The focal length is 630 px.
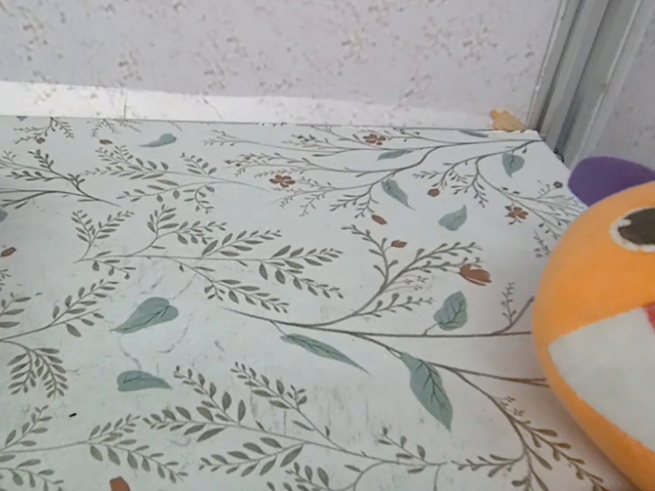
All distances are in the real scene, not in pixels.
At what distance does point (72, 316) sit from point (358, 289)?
0.474 ft

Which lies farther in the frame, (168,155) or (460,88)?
(460,88)

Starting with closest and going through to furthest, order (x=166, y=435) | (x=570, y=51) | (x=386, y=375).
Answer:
(x=166, y=435) → (x=386, y=375) → (x=570, y=51)

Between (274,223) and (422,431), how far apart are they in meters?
0.15

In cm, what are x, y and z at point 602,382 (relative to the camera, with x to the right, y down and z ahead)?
(8.9, 4.3, 23.3)

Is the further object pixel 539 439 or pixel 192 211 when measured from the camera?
pixel 192 211

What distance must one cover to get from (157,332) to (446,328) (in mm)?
138

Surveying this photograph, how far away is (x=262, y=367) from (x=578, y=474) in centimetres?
12.9

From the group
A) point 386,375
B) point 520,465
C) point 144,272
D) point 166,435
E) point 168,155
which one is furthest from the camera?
point 168,155

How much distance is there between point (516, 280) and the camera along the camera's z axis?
360mm

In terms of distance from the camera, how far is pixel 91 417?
0.796 ft

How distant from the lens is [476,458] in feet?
0.86

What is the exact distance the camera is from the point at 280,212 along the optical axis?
38.0 centimetres

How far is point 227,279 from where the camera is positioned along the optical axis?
1.057 ft

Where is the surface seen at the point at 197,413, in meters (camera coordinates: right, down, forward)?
(-0.055, 0.064, 0.254)

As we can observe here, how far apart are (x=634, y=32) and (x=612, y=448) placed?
342mm

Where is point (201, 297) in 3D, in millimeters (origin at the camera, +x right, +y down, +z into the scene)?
(-65, 24, 309)

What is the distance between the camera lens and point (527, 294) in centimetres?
35.2

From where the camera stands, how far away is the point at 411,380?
0.29 meters

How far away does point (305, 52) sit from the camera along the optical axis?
1.647 ft

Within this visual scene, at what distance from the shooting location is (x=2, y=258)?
307 mm

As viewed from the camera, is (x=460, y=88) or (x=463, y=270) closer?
(x=463, y=270)

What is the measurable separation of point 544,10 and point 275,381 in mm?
382
